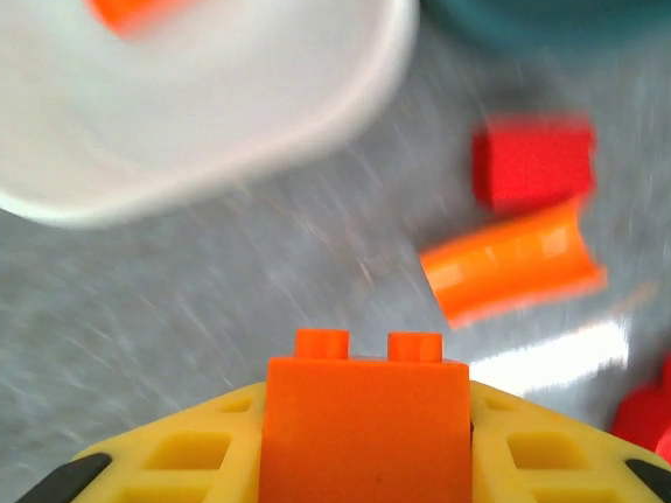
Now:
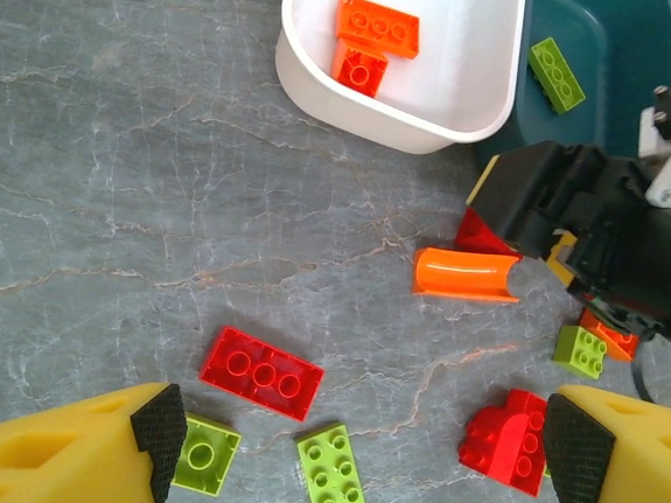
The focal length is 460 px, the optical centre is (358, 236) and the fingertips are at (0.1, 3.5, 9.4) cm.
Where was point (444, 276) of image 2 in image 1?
[476, 284]
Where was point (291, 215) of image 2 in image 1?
[230, 316]
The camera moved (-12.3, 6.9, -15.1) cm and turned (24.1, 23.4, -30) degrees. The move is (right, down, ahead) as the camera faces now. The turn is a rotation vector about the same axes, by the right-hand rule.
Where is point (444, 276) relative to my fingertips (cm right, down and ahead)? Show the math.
Match in image 1: (476, 284)
Lens distortion: small
Without the rotation = (476, 284) rotated by (-24.1, -23.4, 30) degrees = (191, 506)
Parallax in x = 191 - 444 = -253 px
Pixels from centre = 191 - 358 = -167 px
Depth = (focal length · move right - pixels from centre · move ahead) / parallax = (460 · (-12.3) - (-167) · (-15.1)) / (-253) = (-5658 - 2521.7) / (-253) = -8179.7 / (-253) = 32.3 cm
Right of the camera = (x - centre x) · depth / focal length = (444 - 358) · 32.3 / 460 = 6.0 cm
Down from the camera = (y - centre y) · depth / focal length = (276 - 236) · 32.3 / 460 = 2.8 cm
Offset = (right, down, depth) - fingertips = (6.0, 2.8, 32.3) - (0.1, 3.5, 9.4) = (5.9, -0.7, 22.9) cm
Is that point where the fingertips would close? no
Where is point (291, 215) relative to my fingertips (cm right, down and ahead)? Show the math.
Match in image 1: (230, 316)
Lens distortion: small
Without the rotation = (230, 316) rotated by (-24.1, -23.4, 30) degrees = (-156, 412)
Parallax in x = -156 - 291 = -447 px
Pixels from centre = -156 - 358 = -514 px
Depth = (focal length · move right - pixels from centre · move ahead) / parallax = (460 · (-12.3) - (-514) · (-15.1)) / (-447) = (-5658 - 7761.4) / (-447) = -13419.4 / (-447) = 30.0 cm
Right of the camera = (x - centre x) · depth / focal length = (291 - 358) · 30.0 / 460 = -4.4 cm
Down from the camera = (y - centre y) · depth / focal length = (215 - 236) · 30.0 / 460 = -1.4 cm
Offset = (right, down, depth) - fingertips = (-4.4, -1.4, 30.0) - (0.1, 3.5, 9.4) = (-4.5, -4.9, 20.6) cm
Is that point where the fingertips would close? no
